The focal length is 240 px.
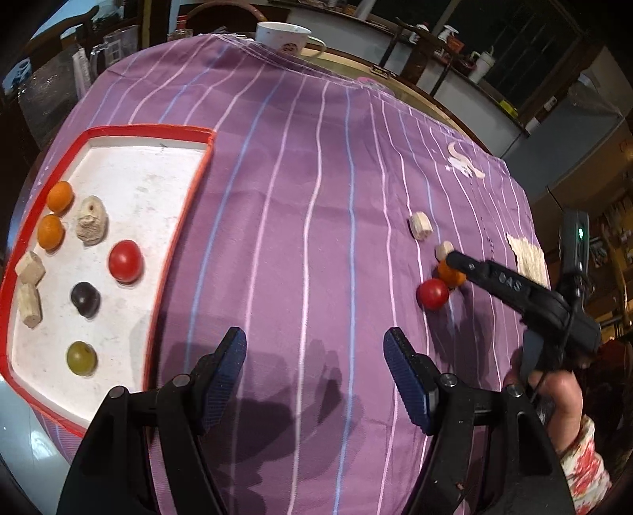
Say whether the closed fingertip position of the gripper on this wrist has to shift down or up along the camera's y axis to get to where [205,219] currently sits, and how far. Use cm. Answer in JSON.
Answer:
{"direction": "up", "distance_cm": 7.7}

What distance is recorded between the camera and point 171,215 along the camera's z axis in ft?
0.627

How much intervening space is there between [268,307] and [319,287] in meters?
0.047

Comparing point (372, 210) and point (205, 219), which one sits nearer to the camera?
point (205, 219)

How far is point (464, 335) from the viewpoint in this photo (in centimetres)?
23.5

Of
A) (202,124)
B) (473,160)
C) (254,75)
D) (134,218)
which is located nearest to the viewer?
(134,218)

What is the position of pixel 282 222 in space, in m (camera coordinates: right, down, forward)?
(-0.030, -0.041, 0.221)

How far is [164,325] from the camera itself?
0.155 metres

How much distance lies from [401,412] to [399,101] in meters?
0.589

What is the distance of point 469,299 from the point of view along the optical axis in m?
0.258

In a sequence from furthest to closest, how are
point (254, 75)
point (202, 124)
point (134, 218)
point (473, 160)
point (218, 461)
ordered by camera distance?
point (473, 160) > point (254, 75) > point (202, 124) > point (134, 218) > point (218, 461)

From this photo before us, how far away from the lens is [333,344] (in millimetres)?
191

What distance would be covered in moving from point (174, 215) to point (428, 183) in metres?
0.334

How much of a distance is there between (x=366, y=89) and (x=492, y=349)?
0.497 meters

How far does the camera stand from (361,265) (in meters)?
0.229

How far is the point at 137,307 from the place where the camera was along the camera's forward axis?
0.153 m

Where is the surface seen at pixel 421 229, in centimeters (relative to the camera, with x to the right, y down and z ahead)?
(12.0, -4.1, 25.3)

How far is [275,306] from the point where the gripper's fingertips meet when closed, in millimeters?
67

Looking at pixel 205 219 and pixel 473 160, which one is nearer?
pixel 205 219

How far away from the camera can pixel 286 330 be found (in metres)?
0.185

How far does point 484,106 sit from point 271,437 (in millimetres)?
1901

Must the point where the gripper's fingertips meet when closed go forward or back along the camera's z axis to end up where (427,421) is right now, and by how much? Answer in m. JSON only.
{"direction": "back", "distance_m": 0.067}

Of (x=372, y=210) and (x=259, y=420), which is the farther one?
(x=372, y=210)

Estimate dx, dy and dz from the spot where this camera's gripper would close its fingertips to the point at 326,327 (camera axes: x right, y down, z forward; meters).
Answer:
(0.009, 0.015, 0.064)

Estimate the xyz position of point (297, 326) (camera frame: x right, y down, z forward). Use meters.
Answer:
(-0.014, 0.047, 0.189)

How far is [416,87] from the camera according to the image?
699 millimetres
